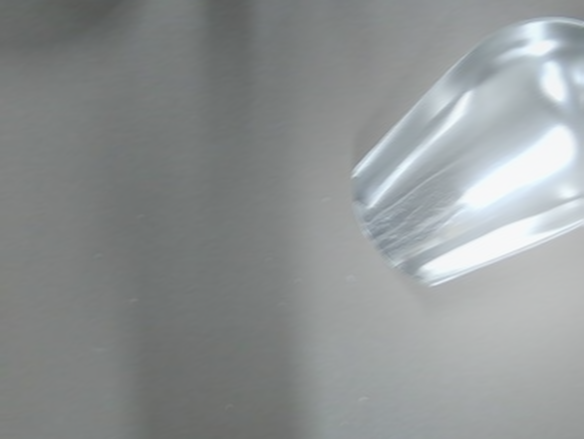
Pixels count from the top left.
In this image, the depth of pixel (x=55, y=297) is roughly thirty-six centimetres.
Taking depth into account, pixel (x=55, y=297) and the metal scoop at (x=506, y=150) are twenty-four centimetres apart.
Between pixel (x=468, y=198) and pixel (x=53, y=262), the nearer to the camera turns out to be pixel (x=468, y=198).
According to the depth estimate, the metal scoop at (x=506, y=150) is thirty-one centimetres from the camera.
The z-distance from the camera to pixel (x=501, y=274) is thirty-three centimetres.
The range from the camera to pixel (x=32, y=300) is thirty-seven centimetres.
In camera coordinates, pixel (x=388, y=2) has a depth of thirty-four centimetres.
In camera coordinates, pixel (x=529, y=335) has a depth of thirty-three centimetres.
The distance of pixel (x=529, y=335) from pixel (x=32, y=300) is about twenty-six centimetres.
